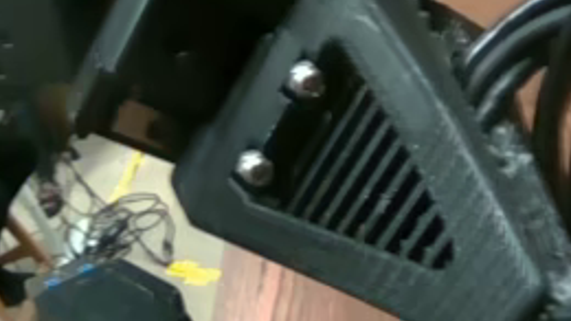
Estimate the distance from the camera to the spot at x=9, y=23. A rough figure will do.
Around 24 centimetres

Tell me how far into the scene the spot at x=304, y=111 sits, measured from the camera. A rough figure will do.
Around 15 centimetres

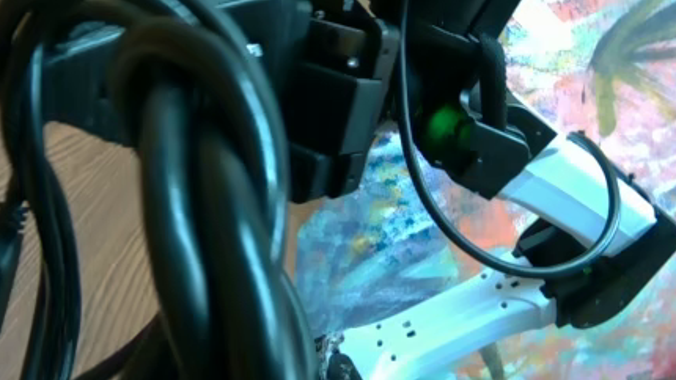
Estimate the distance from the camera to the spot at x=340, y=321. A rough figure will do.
Around 115 centimetres

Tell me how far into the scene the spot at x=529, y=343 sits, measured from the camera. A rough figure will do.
Around 120 centimetres

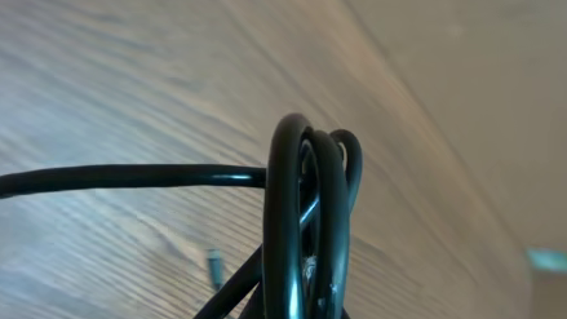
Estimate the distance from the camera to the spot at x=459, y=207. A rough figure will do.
Around 73 centimetres

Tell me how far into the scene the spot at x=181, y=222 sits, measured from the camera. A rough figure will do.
Around 36 centimetres

